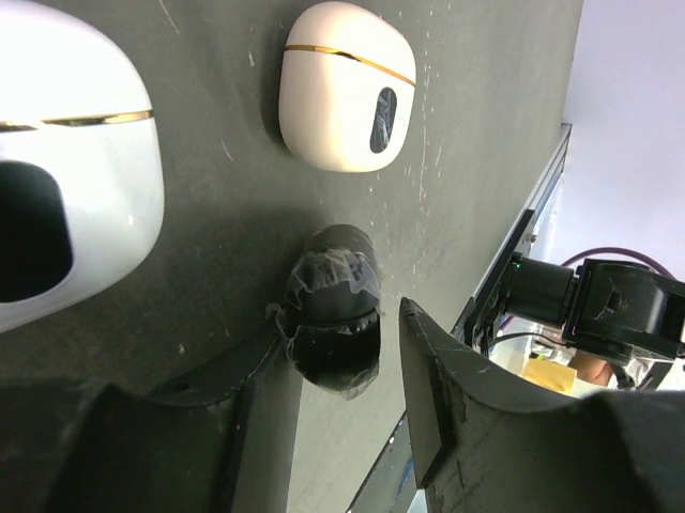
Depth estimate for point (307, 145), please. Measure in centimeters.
11.3
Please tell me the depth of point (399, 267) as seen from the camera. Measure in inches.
8.8
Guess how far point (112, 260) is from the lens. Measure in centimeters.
6.8
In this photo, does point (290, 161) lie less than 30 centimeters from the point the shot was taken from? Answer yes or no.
Yes
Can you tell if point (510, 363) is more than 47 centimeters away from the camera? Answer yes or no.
Yes
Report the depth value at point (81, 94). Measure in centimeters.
5.8
